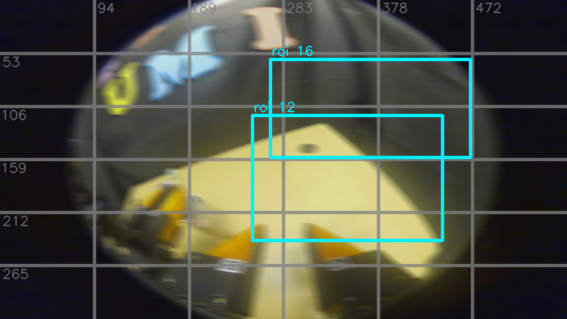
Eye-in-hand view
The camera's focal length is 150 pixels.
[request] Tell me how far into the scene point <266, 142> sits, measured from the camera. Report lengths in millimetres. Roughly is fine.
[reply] 539
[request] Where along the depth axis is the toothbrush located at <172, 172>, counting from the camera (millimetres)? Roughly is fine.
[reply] 224
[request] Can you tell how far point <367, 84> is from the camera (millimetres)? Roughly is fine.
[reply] 378
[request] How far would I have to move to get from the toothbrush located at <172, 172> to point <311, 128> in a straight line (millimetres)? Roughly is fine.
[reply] 516
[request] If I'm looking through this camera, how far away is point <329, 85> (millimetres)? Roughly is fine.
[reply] 471
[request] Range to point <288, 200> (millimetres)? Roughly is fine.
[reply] 324
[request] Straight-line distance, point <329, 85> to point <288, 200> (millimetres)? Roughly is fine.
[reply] 509
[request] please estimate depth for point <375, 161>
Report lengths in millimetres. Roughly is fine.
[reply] 493
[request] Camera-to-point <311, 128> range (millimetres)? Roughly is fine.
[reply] 564
